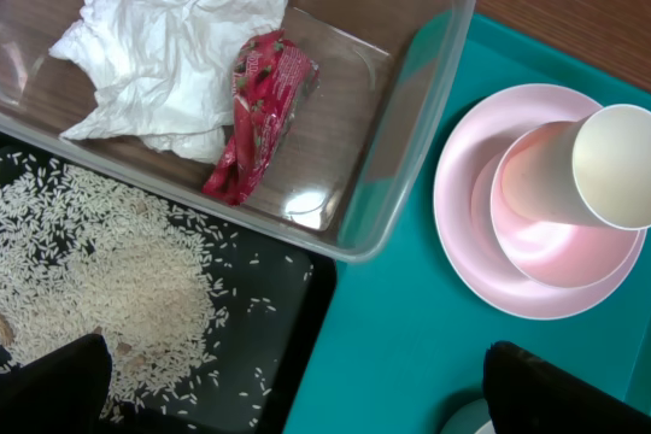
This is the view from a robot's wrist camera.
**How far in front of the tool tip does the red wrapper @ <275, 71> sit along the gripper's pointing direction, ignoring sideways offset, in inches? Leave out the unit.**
8.1

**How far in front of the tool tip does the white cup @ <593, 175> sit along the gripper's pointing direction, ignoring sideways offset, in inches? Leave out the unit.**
7.1

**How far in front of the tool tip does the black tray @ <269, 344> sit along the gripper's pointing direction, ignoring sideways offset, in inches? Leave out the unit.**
6.2

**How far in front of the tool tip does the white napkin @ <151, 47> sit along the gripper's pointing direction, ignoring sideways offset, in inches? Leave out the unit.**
8.4

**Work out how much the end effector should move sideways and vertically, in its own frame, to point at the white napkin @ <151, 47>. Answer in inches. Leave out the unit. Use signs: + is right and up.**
[-3.9, 2.4]

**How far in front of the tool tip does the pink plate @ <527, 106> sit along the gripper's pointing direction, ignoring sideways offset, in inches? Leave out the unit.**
10.3

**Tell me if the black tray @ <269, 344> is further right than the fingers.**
no

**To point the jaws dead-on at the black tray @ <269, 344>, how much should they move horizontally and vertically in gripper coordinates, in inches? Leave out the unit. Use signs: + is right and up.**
[-0.9, -5.8]

